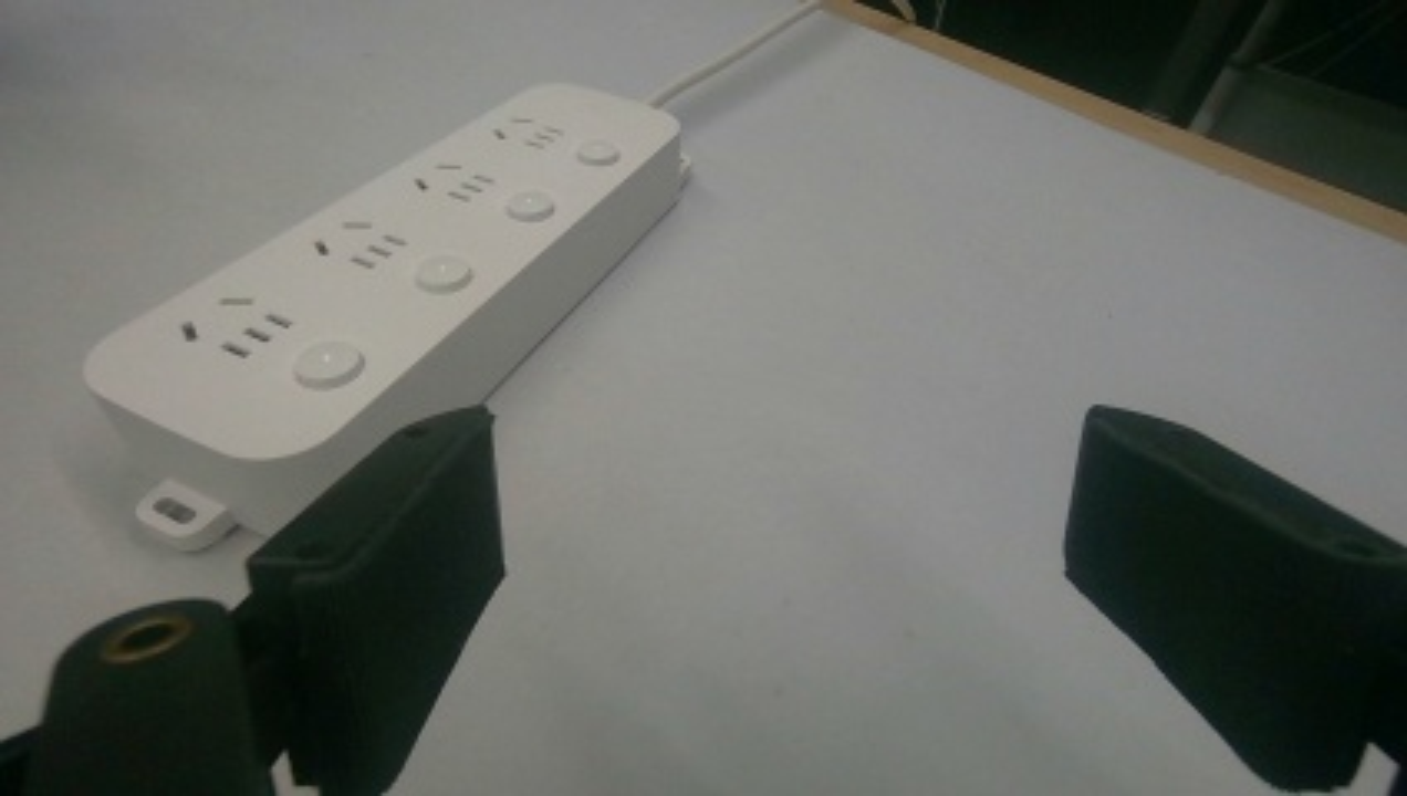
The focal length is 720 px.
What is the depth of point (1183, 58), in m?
1.48
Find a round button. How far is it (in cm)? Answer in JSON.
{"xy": [330, 363], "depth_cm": 17.0}
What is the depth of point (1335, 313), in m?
0.29
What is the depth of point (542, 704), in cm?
15.1
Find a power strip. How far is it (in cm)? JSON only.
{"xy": [360, 330], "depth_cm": 18.1}
